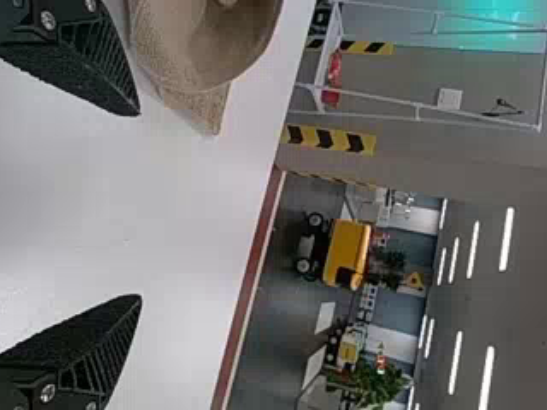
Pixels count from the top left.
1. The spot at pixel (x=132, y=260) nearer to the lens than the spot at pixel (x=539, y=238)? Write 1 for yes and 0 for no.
1
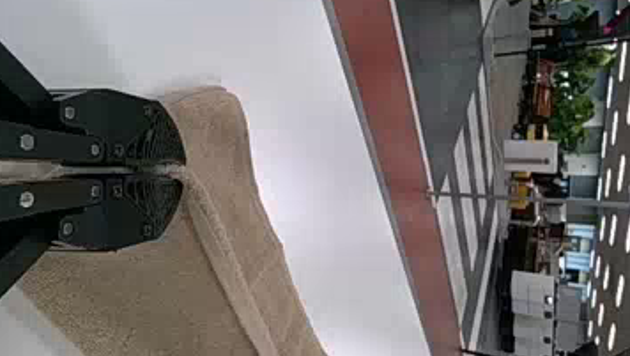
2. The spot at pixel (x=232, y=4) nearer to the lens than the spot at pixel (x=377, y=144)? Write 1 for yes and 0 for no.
1
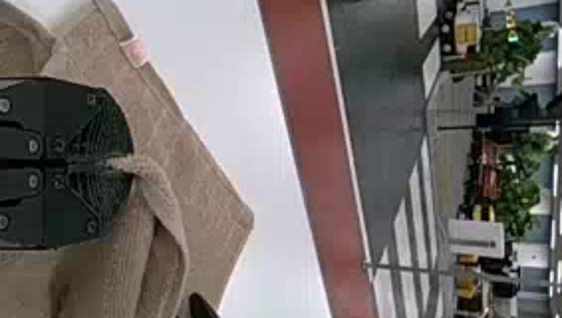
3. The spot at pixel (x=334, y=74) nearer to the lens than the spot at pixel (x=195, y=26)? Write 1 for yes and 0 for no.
0
